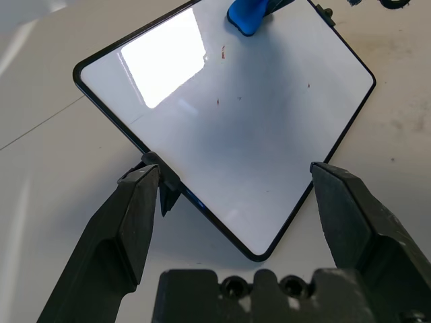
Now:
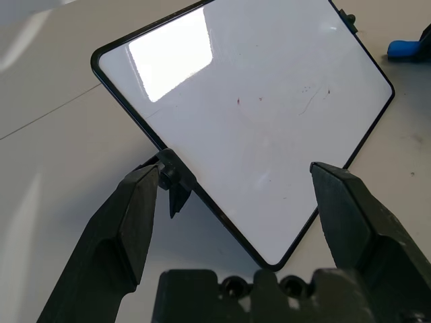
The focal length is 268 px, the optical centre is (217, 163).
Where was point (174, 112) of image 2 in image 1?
[156, 117]
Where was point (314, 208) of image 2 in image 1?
[298, 200]
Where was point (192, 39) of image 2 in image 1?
[170, 45]
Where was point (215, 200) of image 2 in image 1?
[199, 198]
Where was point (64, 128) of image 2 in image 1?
[59, 136]
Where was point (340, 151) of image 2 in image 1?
[322, 142]
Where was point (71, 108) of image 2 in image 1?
[63, 116]
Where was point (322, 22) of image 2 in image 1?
[299, 18]
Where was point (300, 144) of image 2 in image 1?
[281, 139]
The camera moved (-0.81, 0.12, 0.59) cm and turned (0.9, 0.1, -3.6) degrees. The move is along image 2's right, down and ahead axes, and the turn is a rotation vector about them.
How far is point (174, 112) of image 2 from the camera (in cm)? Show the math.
Match in image 1: (156, 117)
Lens distortion: small
With the camera's turn undone = (156, 117) rotated by (-0.9, -0.1, 3.6) degrees = (159, 118)
Disparity in x = 159 − 174 = -15 px
Pixels from centre = 159 − 217 = -58 px
Depth = (focal length × move right − pixels from centre × move ahead) / disparity = (268 × (-0.81) − (-58) × 0.59) / (-15) = (-217.08 − (-34.22)) / (-15) = -182.86 / (-15) = 12.2 cm
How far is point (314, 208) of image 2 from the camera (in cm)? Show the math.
Match in image 1: (298, 200)
Lens distortion: small
With the camera's turn undone = (298, 200) rotated by (-0.9, -0.1, 3.6) degrees = (295, 209)
Disparity in x = 295 − 314 = -19 px
Pixels from centre = 295 − 217 = 78 px
Depth = (focal length × move right − pixels from centre × move ahead) / disparity = (268 × (-0.81) − 78 × 0.59) / (-19) = (-217.08 − 46.02) / (-19) = -263.1 / (-19) = 13.8 cm
